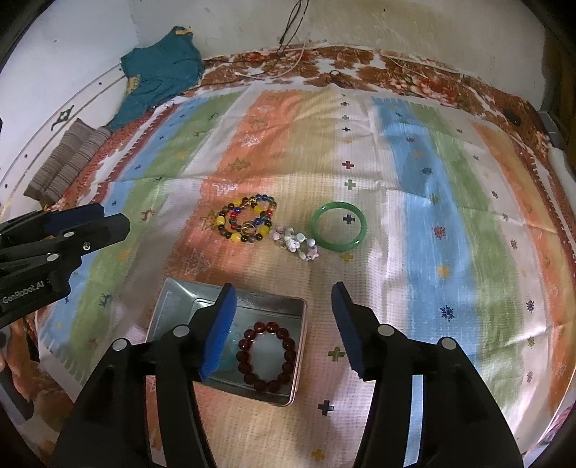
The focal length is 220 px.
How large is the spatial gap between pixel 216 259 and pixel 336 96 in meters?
0.478

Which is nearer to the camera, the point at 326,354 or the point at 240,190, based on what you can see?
the point at 326,354

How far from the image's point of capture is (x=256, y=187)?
12.87 inches

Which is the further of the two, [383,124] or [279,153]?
[383,124]

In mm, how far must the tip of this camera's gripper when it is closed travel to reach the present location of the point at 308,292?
122

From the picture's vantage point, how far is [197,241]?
29.1 cm

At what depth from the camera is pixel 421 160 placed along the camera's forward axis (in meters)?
0.336

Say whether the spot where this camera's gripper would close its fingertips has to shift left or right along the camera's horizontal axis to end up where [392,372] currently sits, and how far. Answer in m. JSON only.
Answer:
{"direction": "right", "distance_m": 0.031}

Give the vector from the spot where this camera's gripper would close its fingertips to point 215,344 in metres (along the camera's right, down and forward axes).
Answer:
(-0.029, 0.007, -0.052)

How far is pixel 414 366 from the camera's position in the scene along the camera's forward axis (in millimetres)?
59

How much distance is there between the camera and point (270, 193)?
32.8 cm

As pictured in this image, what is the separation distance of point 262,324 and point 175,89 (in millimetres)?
884

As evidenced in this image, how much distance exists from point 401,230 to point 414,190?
3.18 inches

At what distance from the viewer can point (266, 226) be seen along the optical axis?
0.295 metres

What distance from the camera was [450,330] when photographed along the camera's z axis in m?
0.192

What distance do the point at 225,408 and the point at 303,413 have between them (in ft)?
0.263

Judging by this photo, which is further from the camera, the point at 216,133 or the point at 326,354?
the point at 216,133

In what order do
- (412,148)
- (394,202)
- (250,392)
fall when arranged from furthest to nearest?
(412,148) > (394,202) > (250,392)

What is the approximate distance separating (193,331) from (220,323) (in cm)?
1.4

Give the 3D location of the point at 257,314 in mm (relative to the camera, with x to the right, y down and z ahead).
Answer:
(-32, 85, 226)

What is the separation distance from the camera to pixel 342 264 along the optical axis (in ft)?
0.837

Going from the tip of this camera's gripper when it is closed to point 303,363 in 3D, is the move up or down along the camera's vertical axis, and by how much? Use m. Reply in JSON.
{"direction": "down", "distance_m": 0.091}

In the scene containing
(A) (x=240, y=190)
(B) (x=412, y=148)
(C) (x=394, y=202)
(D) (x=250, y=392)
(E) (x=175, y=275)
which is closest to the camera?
(D) (x=250, y=392)

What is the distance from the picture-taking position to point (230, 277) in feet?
0.864

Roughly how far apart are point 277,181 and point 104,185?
45.7 cm

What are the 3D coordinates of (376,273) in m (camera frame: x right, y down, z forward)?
(0.103, 0.043, 0.241)

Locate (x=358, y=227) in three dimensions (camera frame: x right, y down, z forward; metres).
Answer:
(0.092, -0.011, 0.279)
